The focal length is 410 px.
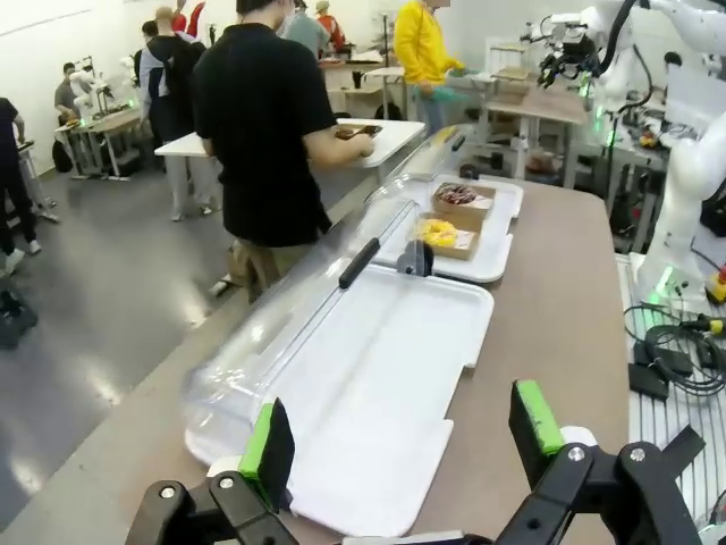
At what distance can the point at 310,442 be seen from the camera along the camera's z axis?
1.518ft

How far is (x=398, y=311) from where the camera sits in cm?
68.3

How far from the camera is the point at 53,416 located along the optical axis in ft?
4.29

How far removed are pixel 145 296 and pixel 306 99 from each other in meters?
1.58

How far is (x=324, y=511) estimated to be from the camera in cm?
39.1

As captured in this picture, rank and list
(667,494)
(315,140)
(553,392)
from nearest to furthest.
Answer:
(667,494) < (553,392) < (315,140)

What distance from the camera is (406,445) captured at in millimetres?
473

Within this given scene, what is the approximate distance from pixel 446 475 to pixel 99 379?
1.62 metres

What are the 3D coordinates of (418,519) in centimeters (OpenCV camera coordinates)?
(6.8, 26.3, 40.0)

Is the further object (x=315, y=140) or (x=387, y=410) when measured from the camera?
(x=315, y=140)

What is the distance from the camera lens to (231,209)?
3.534 ft

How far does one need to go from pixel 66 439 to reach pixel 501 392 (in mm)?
1562

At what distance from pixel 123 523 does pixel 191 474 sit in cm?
12.3

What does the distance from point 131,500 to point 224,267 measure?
189.3 cm

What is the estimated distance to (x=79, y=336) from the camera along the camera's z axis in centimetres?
170.2

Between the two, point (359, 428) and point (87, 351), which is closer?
point (359, 428)

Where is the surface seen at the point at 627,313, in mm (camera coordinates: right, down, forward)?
(654, 79, 842)

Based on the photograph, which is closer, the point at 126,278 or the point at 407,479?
the point at 407,479

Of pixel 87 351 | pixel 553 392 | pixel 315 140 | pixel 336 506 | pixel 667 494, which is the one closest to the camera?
pixel 667 494

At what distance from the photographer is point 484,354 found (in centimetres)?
62.3

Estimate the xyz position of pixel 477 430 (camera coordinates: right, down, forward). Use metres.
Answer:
(0.160, 0.198, 0.505)

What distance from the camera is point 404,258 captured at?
75.5 centimetres

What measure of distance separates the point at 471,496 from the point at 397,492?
0.293 ft
